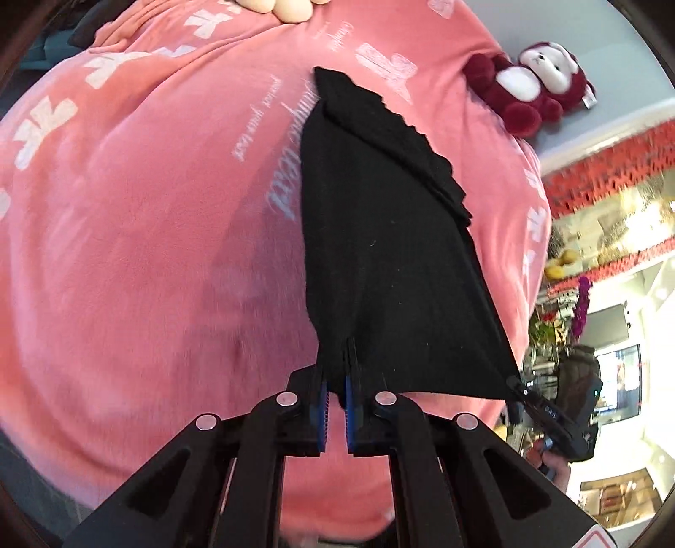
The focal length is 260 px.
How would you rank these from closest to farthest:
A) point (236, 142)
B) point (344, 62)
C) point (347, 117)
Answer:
point (236, 142)
point (347, 117)
point (344, 62)

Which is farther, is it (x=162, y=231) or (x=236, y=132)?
(x=236, y=132)

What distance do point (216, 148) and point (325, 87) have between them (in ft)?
0.802

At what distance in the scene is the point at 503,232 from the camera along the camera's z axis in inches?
23.92

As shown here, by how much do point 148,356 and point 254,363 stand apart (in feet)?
0.270

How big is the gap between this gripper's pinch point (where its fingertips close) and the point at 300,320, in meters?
0.096

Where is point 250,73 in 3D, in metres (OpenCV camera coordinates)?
(-0.131, -0.309, 0.277)

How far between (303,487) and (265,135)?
13.96 inches

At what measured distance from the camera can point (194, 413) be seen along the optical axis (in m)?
0.146

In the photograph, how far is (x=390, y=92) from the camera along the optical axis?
557mm

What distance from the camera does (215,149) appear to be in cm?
21.6

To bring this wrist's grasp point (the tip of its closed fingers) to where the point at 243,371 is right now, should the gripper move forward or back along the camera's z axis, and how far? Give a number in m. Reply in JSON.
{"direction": "forward", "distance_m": 0.048}

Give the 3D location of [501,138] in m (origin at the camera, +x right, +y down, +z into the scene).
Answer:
(0.567, -0.503, 0.674)

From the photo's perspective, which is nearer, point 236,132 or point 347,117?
point 236,132

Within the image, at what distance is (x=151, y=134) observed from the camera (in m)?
0.185

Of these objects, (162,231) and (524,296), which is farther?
(524,296)

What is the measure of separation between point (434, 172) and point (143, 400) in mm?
482

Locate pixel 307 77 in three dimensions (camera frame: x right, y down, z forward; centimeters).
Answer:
(-5.3, -35.0, 34.3)

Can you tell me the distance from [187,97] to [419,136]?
40.3 cm

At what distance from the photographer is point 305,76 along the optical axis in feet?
1.119

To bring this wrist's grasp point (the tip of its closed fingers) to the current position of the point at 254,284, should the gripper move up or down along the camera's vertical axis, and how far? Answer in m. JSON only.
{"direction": "up", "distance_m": 0.033}

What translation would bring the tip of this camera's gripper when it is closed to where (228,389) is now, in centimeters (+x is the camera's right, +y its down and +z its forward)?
(-8.1, 4.4, 3.6)

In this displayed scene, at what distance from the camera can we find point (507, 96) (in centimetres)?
63.5

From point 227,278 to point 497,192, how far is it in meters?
0.738

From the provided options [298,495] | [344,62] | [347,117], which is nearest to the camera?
[298,495]

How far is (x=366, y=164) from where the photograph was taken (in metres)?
0.319

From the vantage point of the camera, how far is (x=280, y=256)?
0.228 metres
